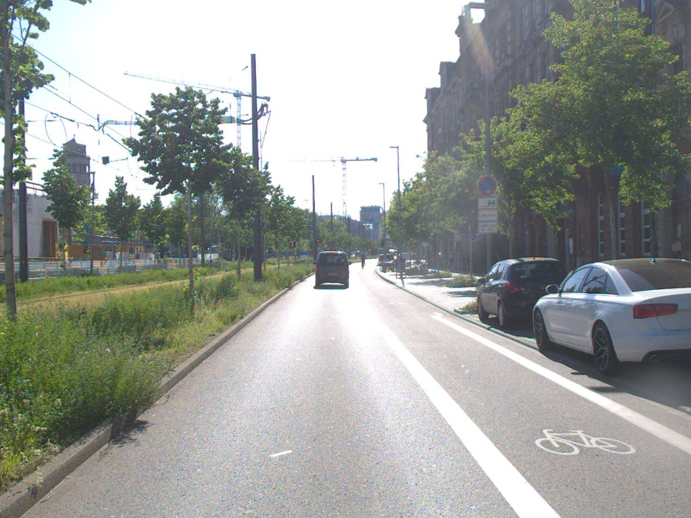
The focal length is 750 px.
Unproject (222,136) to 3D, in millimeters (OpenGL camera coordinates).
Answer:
(-2974, 2823, -18133)

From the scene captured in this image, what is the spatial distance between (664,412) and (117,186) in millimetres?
43575

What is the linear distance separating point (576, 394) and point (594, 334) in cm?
209

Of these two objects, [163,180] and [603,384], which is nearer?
[603,384]

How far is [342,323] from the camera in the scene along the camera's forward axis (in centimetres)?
1767

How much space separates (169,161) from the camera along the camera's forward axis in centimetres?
1667

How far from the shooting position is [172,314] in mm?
15128

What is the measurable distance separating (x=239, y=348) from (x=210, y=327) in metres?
2.38

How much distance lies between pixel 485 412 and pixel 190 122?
39.1 ft

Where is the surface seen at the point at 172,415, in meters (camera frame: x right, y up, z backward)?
(-1.67, -1.43, -7.23)

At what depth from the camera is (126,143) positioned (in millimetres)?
16991

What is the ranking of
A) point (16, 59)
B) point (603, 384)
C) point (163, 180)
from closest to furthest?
point (16, 59) → point (603, 384) → point (163, 180)

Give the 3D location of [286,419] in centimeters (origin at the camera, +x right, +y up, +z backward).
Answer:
(-55, -144, -706)

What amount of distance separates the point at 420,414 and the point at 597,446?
1773mm

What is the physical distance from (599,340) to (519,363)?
1357 mm

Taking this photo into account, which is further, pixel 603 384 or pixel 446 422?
pixel 603 384

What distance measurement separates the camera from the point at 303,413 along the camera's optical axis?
7.39 metres

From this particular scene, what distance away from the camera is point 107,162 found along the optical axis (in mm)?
32481

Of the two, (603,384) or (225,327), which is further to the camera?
(225,327)

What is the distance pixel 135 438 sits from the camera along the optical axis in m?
6.34

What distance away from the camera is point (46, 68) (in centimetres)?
819

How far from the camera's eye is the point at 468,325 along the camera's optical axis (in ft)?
57.5

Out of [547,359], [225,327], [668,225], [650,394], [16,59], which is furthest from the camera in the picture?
[668,225]
